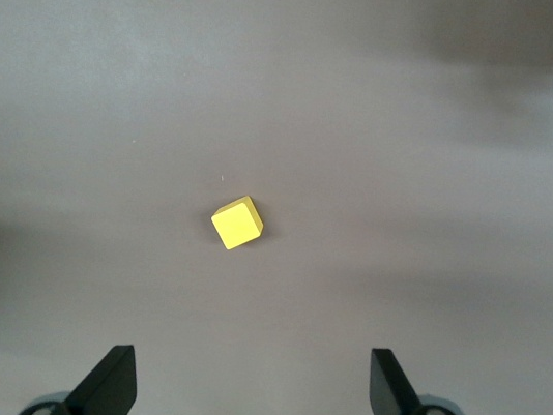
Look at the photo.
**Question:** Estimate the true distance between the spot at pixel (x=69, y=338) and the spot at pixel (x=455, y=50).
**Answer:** 27.6 inches

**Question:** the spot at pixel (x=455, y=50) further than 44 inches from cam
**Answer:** no

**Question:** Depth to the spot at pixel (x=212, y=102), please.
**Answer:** 21.3 inches

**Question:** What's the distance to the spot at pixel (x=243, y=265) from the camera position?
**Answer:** 23.1 inches

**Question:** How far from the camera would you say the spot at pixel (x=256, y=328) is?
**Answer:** 24.0 inches

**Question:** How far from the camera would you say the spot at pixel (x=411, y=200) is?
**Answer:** 21.7 inches

